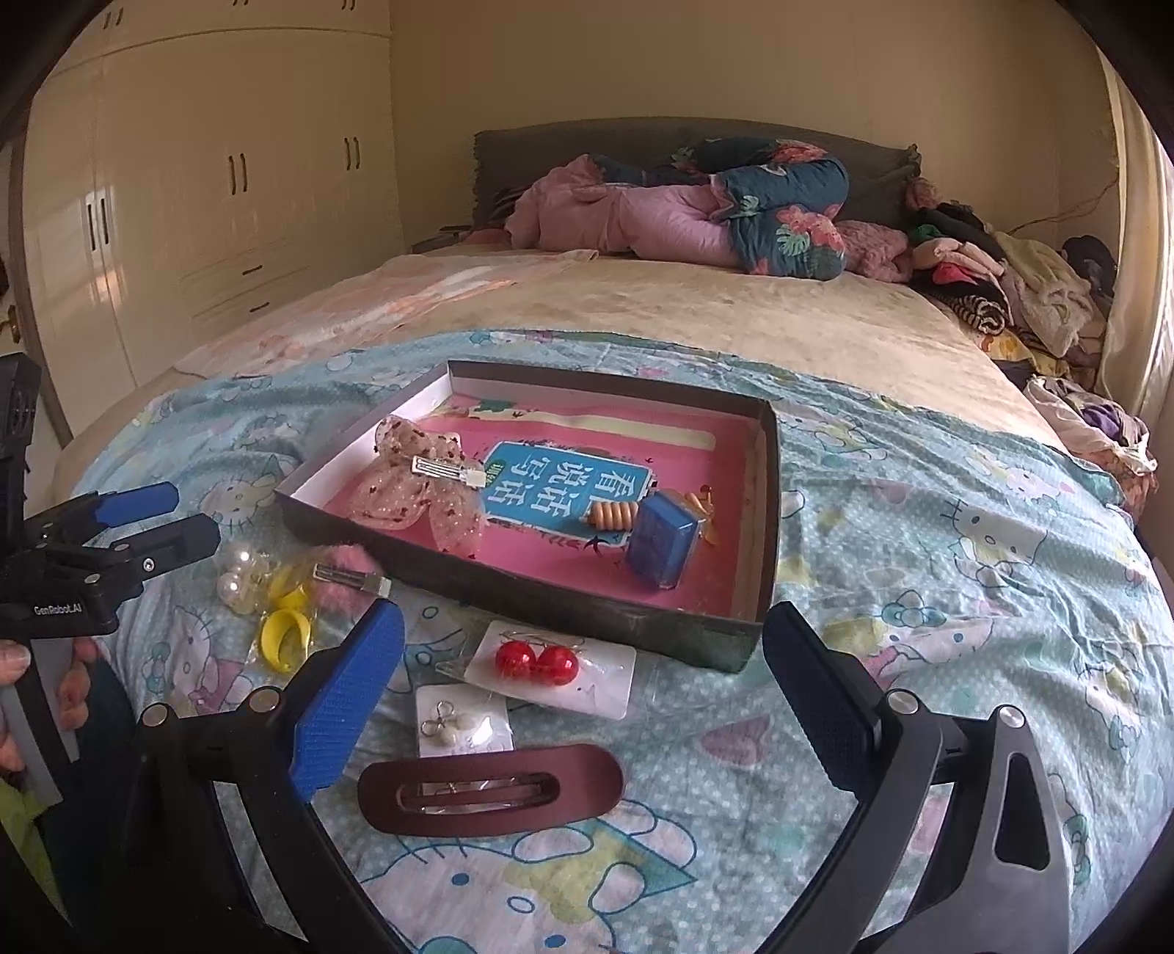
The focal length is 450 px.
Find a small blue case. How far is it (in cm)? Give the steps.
Position in the image: (661, 540)
Edge pixels: (632, 530), (692, 550)
Span in pixels = sqrt((692 - 632)^2 + (550 - 530)^2) = 63 px
True span ≈ 3.3 cm
Distance = focal length * true span / span in pixels = 450 * 3.3 / 63 = 23.6 cm
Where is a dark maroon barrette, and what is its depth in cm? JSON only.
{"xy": [492, 789], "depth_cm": 13.8}
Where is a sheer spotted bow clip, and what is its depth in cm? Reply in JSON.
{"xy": [426, 492], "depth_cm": 24.5}
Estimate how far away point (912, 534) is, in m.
0.249
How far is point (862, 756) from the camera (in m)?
0.056
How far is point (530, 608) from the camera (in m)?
0.203
